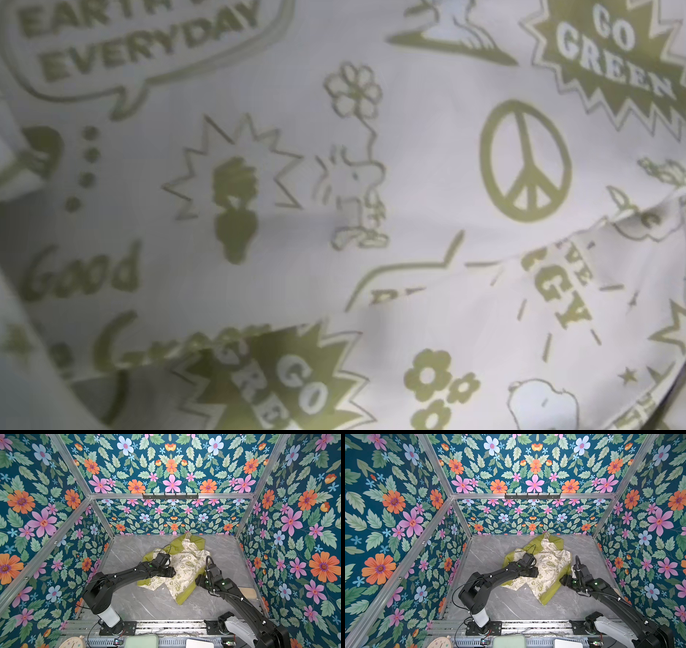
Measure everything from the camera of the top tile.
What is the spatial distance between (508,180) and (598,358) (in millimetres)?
82

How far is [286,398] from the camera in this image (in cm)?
14.8

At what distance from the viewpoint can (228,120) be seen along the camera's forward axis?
0.420ft

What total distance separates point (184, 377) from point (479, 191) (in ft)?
0.32

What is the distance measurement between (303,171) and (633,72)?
0.381 ft

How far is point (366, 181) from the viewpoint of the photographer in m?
0.12

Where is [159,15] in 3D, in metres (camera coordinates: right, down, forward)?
(-0.044, -0.045, 0.138)

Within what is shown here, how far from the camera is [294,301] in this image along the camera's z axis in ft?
0.40

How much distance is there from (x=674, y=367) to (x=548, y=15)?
129 millimetres

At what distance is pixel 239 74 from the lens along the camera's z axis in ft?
0.43

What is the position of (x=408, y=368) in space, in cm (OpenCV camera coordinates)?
(2.1, 4.6, 14.9)

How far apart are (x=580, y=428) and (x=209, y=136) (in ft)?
0.51

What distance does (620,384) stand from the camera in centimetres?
16.5

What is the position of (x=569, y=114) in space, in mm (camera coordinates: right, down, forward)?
(66, -27, 141)

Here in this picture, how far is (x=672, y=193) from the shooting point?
0.492 ft

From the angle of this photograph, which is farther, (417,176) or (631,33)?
(631,33)

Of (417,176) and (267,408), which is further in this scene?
(267,408)

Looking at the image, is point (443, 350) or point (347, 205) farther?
point (443, 350)

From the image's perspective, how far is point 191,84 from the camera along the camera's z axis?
5.19 inches

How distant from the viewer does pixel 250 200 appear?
0.12 meters
